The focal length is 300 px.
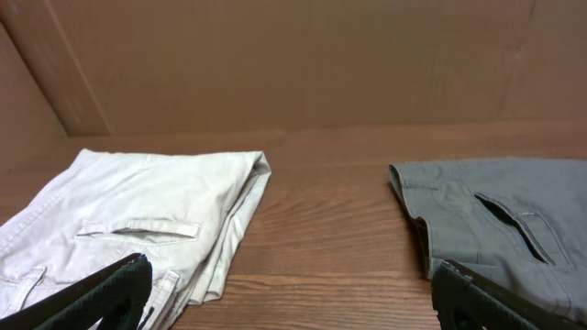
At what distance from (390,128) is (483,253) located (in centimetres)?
37.3

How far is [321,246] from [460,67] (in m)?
0.44

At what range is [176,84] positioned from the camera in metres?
0.58

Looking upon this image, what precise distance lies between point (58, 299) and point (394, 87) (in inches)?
23.12

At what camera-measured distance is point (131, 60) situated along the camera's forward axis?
1.839ft

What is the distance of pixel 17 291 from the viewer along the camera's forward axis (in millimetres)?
258

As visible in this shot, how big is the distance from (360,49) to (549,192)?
1.162ft

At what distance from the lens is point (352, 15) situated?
1.649 feet

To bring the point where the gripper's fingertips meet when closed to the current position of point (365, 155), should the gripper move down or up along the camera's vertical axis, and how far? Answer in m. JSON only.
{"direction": "up", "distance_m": 0.051}

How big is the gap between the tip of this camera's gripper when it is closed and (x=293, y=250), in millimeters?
240

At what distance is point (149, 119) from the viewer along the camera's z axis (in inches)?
24.74

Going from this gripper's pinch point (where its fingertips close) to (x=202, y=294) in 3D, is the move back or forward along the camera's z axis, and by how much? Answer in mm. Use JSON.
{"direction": "forward", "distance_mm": 179}

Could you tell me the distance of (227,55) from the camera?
54.8 cm

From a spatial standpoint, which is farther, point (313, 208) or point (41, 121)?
point (41, 121)

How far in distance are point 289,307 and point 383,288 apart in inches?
3.55

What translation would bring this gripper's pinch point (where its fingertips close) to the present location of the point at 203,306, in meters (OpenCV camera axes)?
(-0.083, 0.096, 0.177)

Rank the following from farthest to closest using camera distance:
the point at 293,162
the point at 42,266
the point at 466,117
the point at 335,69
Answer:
the point at 466,117
the point at 335,69
the point at 293,162
the point at 42,266

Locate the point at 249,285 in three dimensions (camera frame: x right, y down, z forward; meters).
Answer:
(-0.045, 0.117, 0.291)

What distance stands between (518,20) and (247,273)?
1.930 feet

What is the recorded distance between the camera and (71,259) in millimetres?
284

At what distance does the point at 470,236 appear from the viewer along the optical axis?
0.852 feet

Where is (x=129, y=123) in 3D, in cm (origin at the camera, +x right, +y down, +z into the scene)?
(-35.4, -9.1, 63.5)

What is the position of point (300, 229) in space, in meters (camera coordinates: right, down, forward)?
(0.007, 0.076, 0.356)

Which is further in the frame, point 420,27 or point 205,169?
point 420,27

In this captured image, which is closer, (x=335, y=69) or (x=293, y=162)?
(x=293, y=162)

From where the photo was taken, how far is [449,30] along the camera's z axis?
1.671 ft

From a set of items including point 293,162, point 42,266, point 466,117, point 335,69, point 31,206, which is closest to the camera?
point 42,266
